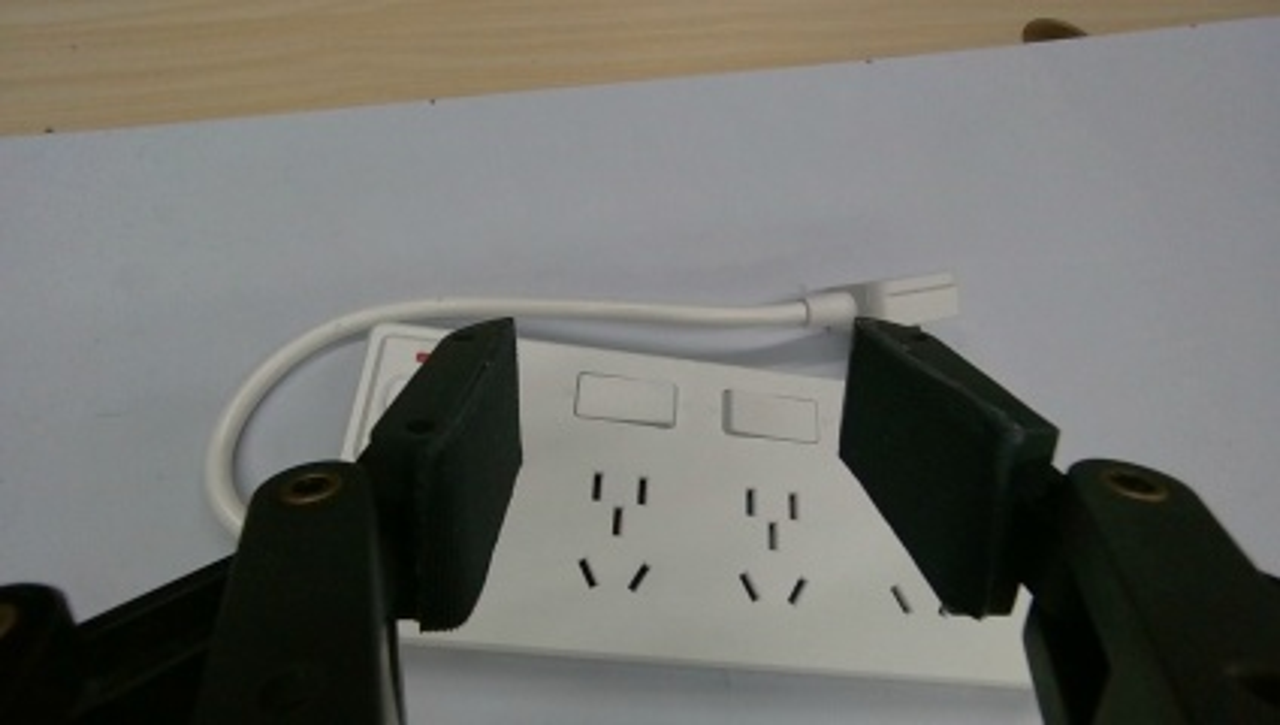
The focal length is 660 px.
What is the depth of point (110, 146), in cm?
22.7
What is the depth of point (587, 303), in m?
0.21
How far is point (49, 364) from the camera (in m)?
0.20
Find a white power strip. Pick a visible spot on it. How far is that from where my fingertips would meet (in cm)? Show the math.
Where the fingertips would meet: pixel (698, 374), depth ~ 11.2 cm
White power strip: pixel (698, 551), depth ~ 17.9 cm
Forward = object depth - fingertip depth = 17.9 - 11.2 = 6.7 cm
Right of the fingertips ~ 0.6 cm
Down from the fingertips ~ 4.9 cm
Straight-line distance = sqrt(forward**2 + right**2 + down**2) = sqrt(6.7**2 + 0.6**2 + 4.9**2) = 8.3 cm
